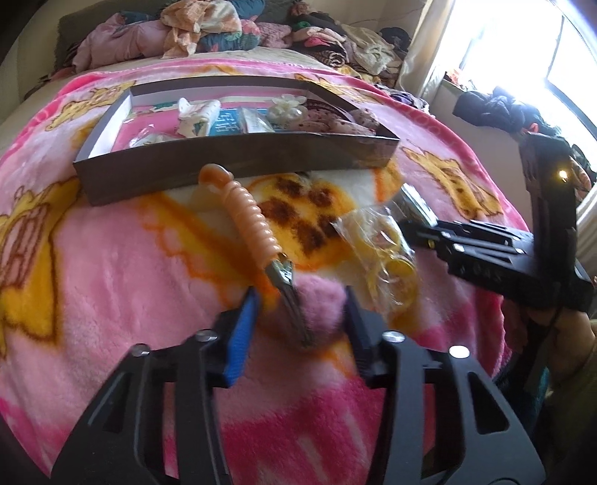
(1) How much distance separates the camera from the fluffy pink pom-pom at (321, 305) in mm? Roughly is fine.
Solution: 104
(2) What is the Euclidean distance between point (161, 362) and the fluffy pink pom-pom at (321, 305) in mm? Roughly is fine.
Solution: 74
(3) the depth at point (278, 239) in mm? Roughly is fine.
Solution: 145
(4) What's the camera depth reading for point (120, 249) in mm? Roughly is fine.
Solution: 110
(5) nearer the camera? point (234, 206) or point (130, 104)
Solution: point (234, 206)
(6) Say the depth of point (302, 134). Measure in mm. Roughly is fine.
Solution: 163
